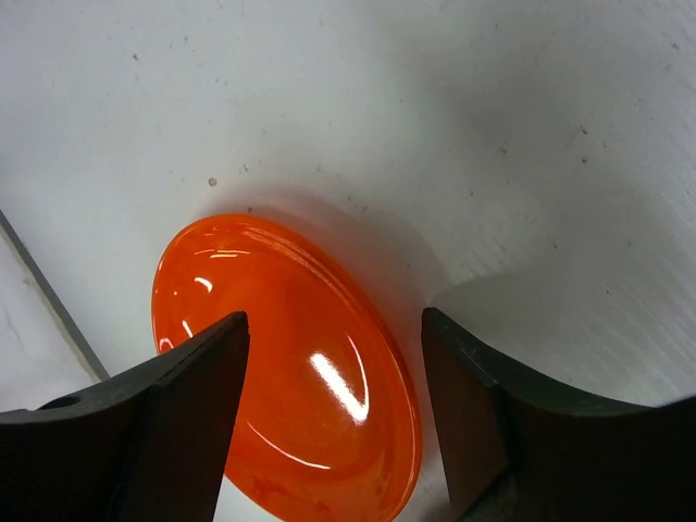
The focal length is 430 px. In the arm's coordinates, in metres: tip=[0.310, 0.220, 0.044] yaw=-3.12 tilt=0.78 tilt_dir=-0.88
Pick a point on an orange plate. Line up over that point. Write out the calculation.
Orange plate: pixel (324, 448)
Spot straight below the gripper: (350, 310)
Gap right in the picture: about -0.017 m
Gap up in the picture: about -0.070 m
Picture right, in the arm's axes = (cos(yaw), sin(yaw)) = (cos(-3.12), sin(-3.12)) = (-1.000, -0.022)
Picture up, in the arm's axes = (-sin(yaw), cos(yaw)) = (0.022, -1.000)
Move = gap right * picture right + gap up * picture up = -0.017 * (-1.000, -0.022) + (-0.070) * (0.022, -1.000) = (0.015, 0.070) m
New position = tip + move = (0.310, 0.220) + (0.015, 0.070) = (0.325, 0.290) m
Distance to move = sqrt(0.015^2 + 0.070^2) = 0.072 m
Lined up before moving (within 0.02 m)? 0.072 >= 0.02, so no
